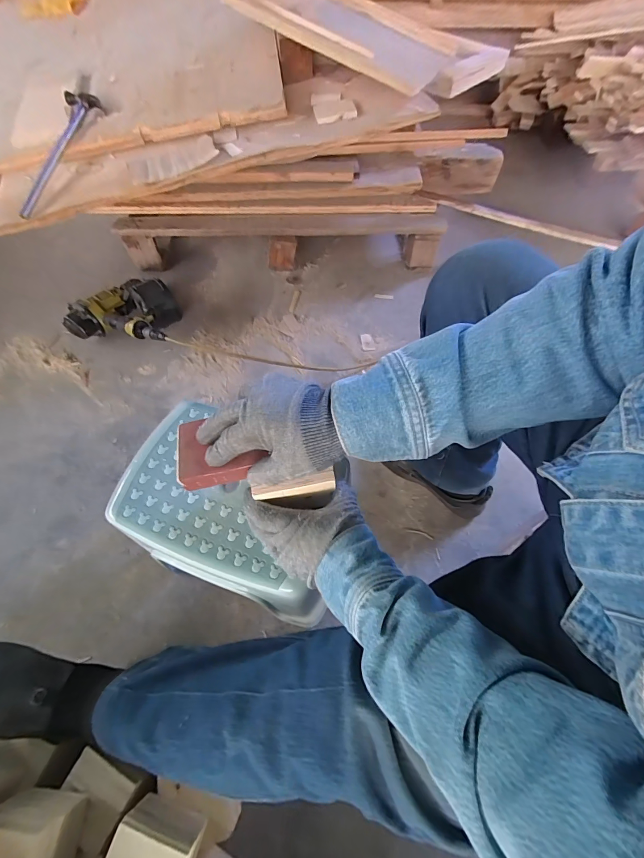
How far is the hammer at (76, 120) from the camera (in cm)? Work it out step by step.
Opposite edges: (78, 89), (30, 217)
True size parallel to the image plane ≈ 30.5 cm
Size in the image = √((78 - 30)² + (217 - 89)²) = 137 px
Focal length ≈ 340 px
Distance from the camera = focal length · true size / size in the image = 340 · 30.5 / 137 = 75.7 cm
